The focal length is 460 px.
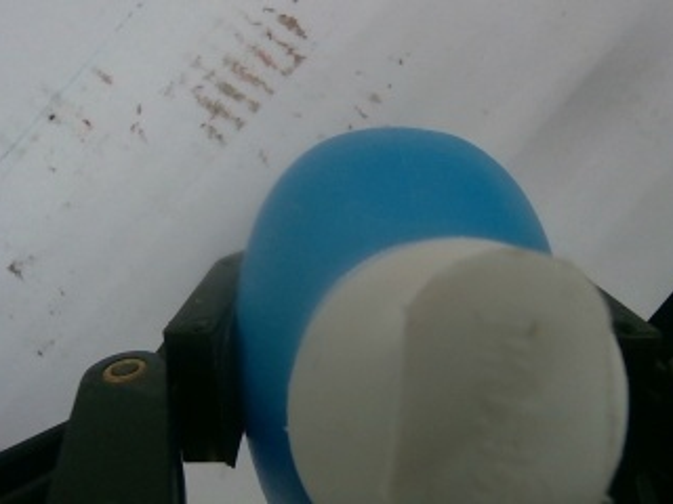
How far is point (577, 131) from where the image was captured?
0.759ft

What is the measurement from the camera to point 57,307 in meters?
0.224

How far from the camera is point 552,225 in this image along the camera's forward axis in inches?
9.17

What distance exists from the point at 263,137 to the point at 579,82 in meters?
0.163

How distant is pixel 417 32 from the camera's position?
0.743 feet

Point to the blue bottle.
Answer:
[369, 225]

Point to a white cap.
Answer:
(457, 372)

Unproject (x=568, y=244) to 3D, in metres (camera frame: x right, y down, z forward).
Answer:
(0.120, -0.004, 0.234)

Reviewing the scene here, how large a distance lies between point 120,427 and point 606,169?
0.819 feet

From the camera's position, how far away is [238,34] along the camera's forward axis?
0.733ft

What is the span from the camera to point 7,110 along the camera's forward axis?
220 mm

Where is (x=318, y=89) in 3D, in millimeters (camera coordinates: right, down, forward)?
(-9, -81, 226)

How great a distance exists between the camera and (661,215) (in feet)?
0.771

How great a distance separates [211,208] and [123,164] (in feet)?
0.156

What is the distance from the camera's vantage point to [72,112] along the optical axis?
221 mm

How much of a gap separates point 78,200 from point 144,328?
7.0cm
